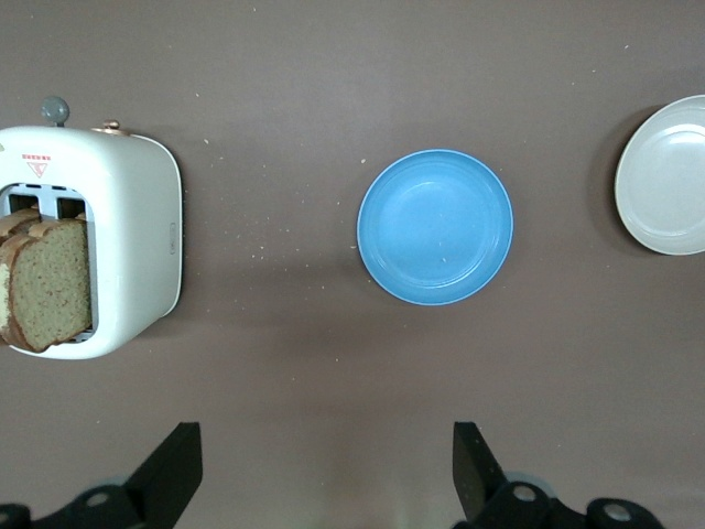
farther from lens, the spot at (x=400, y=409) or the spot at (x=389, y=24):
the spot at (x=400, y=409)
depth to the spot at (x=86, y=294):
40.9 centimeters
the spot at (x=413, y=398) depth (from camera):
61.9 centimeters
distance from camera to the spot at (x=388, y=105):
52.7 centimeters
the spot at (x=477, y=164) depth:
52.8 centimeters
lens-to-spot at (x=17, y=365) distance:
58.8 centimeters
